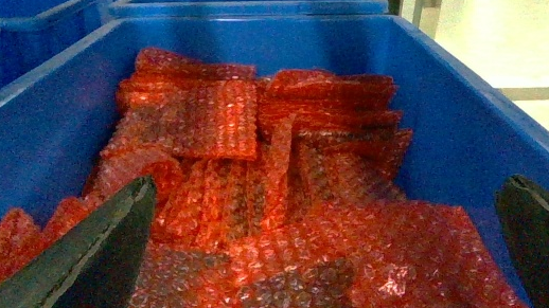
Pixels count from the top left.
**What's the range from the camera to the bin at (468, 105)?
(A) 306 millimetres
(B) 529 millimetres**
A

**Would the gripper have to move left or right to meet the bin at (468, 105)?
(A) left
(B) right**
B

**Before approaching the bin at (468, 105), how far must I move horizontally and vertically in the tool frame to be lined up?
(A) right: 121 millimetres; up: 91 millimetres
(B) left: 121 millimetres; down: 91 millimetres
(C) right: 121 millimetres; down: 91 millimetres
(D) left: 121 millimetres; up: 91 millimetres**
C

